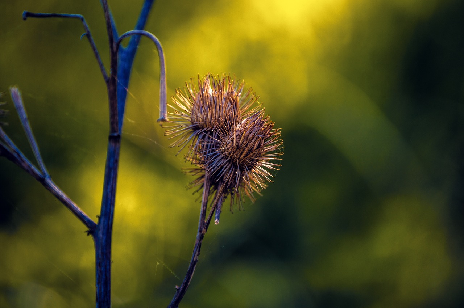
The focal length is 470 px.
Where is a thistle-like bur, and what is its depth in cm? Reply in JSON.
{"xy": [225, 138], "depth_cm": 16.6}
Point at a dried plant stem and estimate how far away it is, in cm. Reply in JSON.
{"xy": [197, 243], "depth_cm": 14.6}
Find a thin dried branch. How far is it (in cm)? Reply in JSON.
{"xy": [161, 69], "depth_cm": 13.8}
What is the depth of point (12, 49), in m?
0.231
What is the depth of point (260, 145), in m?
0.167
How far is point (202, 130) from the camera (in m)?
0.172
